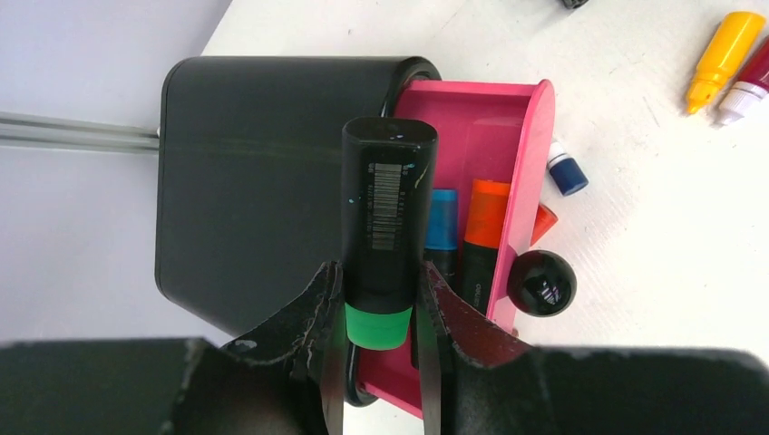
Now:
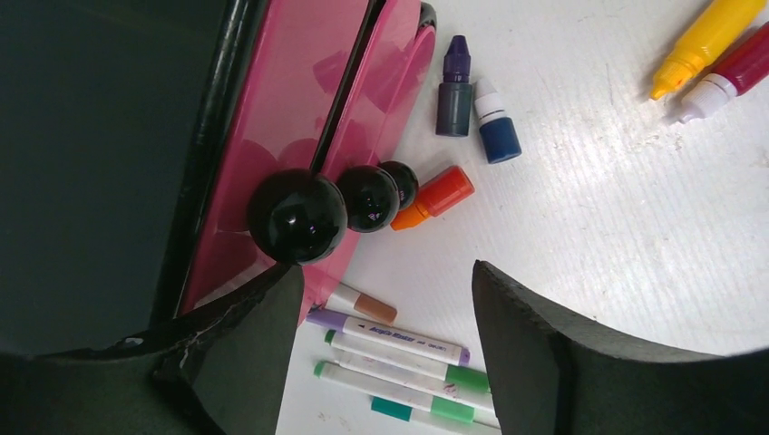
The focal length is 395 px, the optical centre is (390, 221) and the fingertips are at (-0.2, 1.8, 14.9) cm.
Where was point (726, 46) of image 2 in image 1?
[742, 59]
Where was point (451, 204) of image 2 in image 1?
[540, 234]
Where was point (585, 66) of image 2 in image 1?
[625, 104]
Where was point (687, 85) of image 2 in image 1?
[721, 95]
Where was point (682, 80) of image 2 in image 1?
[710, 94]
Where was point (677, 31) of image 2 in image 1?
[697, 58]
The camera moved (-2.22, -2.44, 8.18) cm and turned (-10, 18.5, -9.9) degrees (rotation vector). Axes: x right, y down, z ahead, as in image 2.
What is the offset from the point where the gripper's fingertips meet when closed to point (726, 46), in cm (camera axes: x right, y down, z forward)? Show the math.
In image 1: (742, 59)
Lens distortion: small
With the camera's turn undone = (742, 59) rotated by (10, -18.5, 9.9) degrees = (597, 62)
Parallax in x = 597 - 726 = -129 px
Pixels from centre = 597 - 390 = 207 px
Depth = (focal length × move right - pixels from centre × move ahead) / parallax = (395 × (-2.22) - 207 × 8.18) / (-129) = (-876.9 - 1693.26) / (-129) = -2570.16 / (-129) = 19.9 cm
Right of the camera ≈ 17.2 cm
Down from the camera ≈ -8.9 cm
Offset = (right, down, depth) - fingertips = (17.2, -8.9, 19.9) - (-0.2, 1.8, 14.9) = (17.4, -10.7, 5.0) cm
Is that point where the fingertips would close? no
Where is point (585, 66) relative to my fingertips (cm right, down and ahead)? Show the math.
In image 1: (625, 104)
Lens distortion: small
With the camera's turn undone = (625, 104) rotated by (10, -18.5, 9.9) degrees = (504, 75)
Parallax in x = 504 - 585 = -81 px
Pixels from centre = 504 - 390 = 114 px
Depth = (focal length × move right - pixels from centre × move ahead) / parallax = (395 × (-2.22) - 114 × 8.18) / (-81) = (-876.9 - 932.52) / (-81) = -1809.42 / (-81) = 22.3 cm
Right of the camera ≈ 11.2 cm
Down from the camera ≈ -8.8 cm
Offset = (right, down, depth) - fingertips = (11.2, -8.8, 22.3) - (-0.2, 1.8, 14.9) = (11.4, -10.6, 7.4) cm
Is that point where the fingertips would close? no
